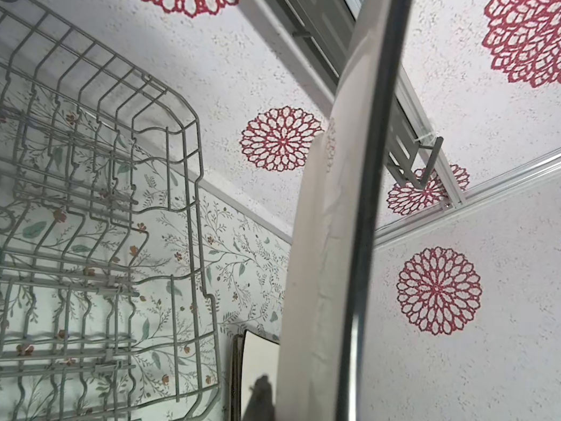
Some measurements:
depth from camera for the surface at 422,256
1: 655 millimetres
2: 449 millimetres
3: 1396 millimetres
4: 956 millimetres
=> 4
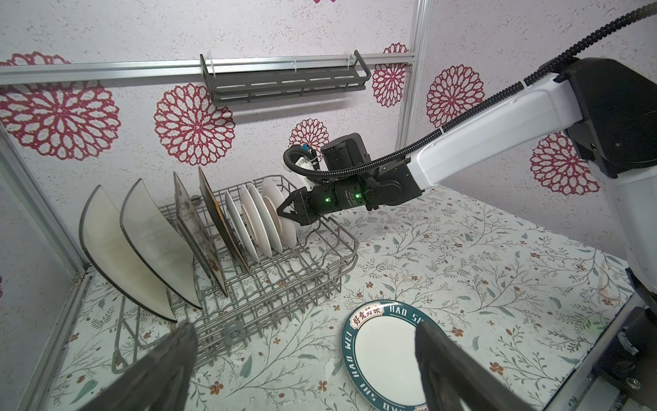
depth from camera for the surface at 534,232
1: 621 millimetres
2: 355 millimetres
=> 1
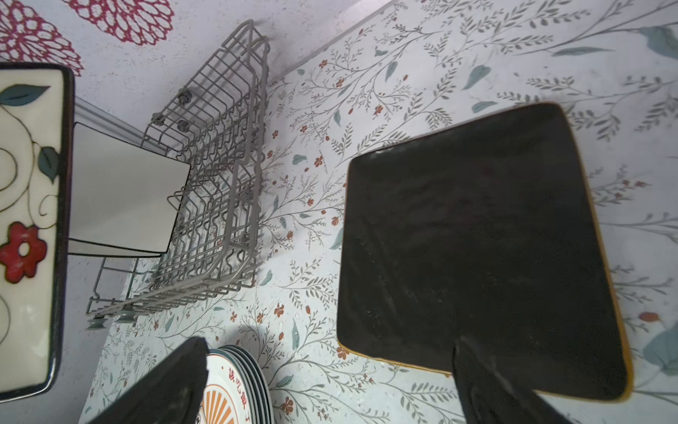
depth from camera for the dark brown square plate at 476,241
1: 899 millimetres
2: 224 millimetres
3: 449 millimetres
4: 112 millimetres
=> 2
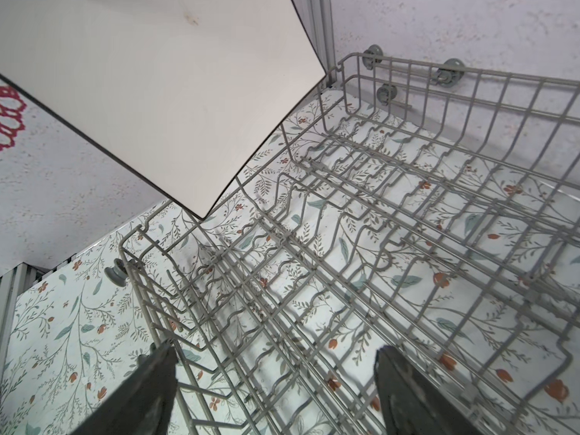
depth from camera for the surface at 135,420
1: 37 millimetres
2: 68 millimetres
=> 2
